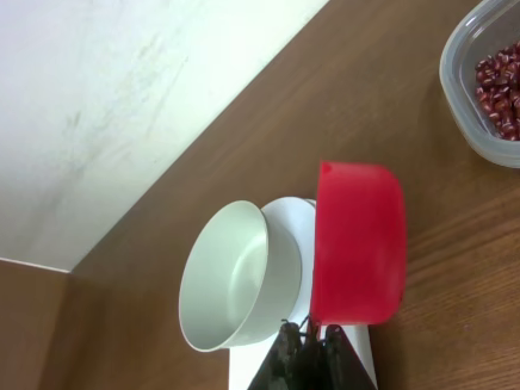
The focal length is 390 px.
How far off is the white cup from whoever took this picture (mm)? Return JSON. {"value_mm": 359}
